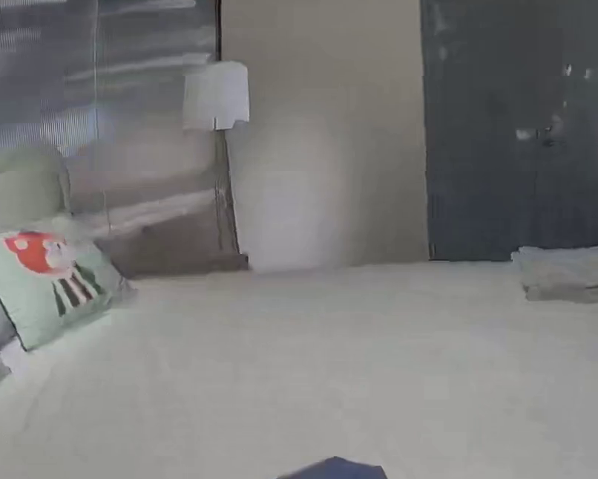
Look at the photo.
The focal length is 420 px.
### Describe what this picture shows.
A pale, bed-like surface with a decorated green pillow on the left and a folded light cloth on the right, with a white-shaded lamp, a beige wall and a dark door behind it.

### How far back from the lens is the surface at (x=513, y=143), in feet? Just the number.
8

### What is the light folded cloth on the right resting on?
The pale, bed-like surface

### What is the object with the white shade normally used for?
Lighting a room

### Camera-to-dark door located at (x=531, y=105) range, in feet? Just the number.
8

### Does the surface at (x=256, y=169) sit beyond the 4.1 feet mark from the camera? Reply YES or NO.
YES

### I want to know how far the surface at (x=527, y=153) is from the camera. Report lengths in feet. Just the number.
8

